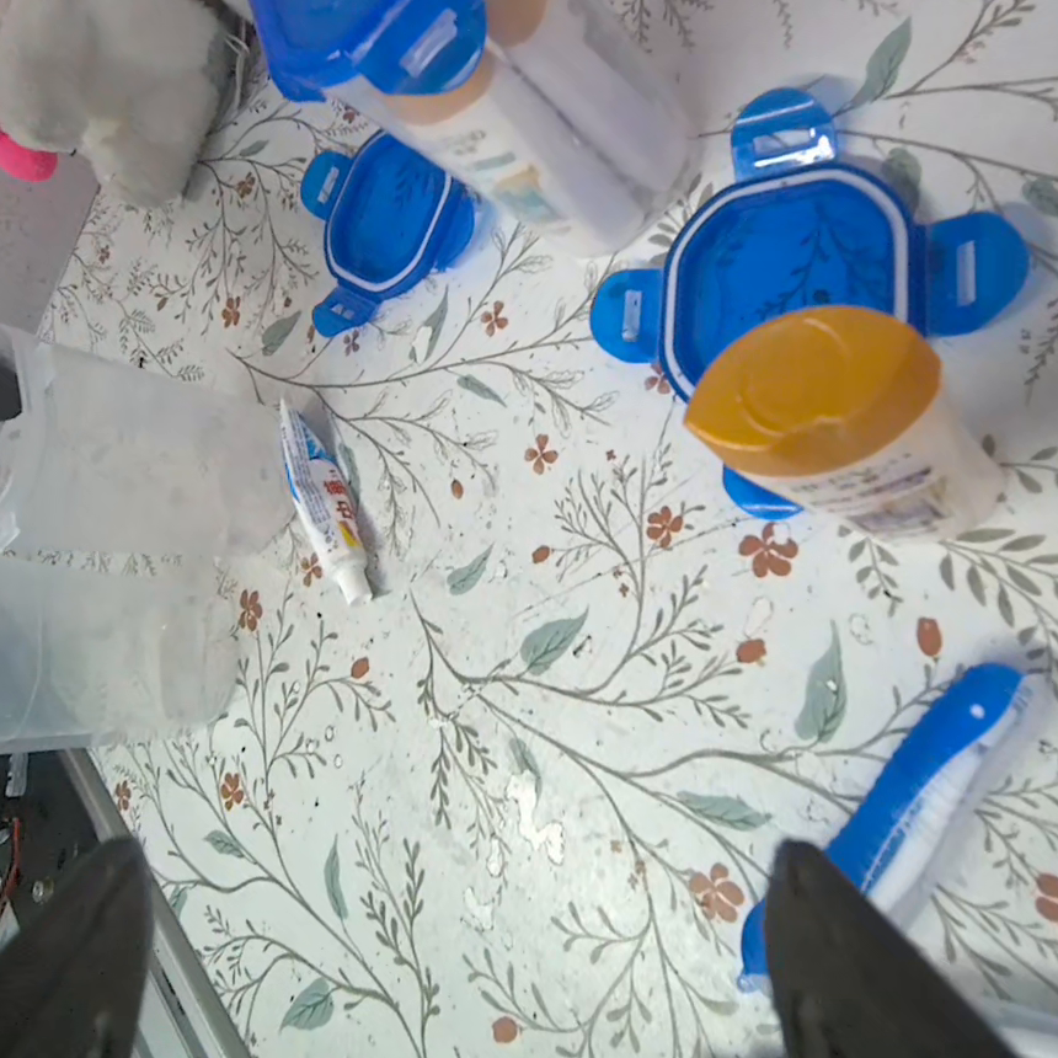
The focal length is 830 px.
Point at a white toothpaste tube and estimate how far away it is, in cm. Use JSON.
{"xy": [315, 481], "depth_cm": 38.3}
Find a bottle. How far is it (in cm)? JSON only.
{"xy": [824, 410], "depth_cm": 14.2}
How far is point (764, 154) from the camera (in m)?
0.280
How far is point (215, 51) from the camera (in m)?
0.512
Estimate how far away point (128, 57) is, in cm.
48.2
